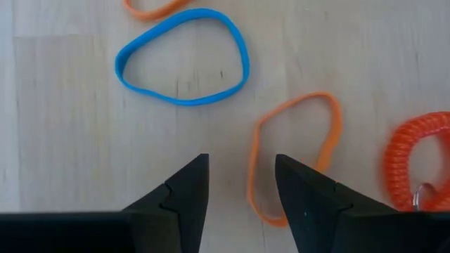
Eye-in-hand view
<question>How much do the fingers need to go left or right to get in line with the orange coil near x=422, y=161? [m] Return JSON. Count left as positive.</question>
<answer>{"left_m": -0.095}</answer>
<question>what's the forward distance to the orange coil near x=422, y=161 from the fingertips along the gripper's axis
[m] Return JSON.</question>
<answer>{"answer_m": 0.010}</answer>
